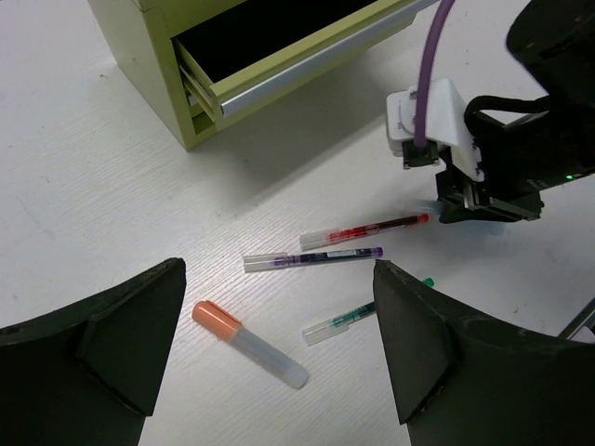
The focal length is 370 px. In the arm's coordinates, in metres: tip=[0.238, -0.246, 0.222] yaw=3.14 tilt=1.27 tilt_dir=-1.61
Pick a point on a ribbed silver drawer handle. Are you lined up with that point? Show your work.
Ribbed silver drawer handle: at (319, 59)
Going straight down, the gripper lands at: (259, 327)
Offset right in the picture ≈ 0.037 m
Offset up in the picture ≈ 0.191 m
Picture right, in the arm's axes = (cos(yaw), sin(yaw)) = (cos(3.14), sin(3.14)) = (-1.000, 0.002)
Picture up, in the arm's axes = (-sin(yaw), cos(yaw)) = (-0.002, -1.000)
Move = offset right × picture right + offset up × picture up = 0.037 × (-1.000, 0.002) + 0.191 × (-0.002, -1.000) = (-0.037, -0.191) m
Goal = tip + move = (0.238, -0.246) + (-0.037, -0.191) = (0.201, -0.437) m
Length of the move = √((-0.037)² + (-0.191)²) = 0.195 m
Lined up (within 0.02 m)? 0.195 ≥ 0.02, so no
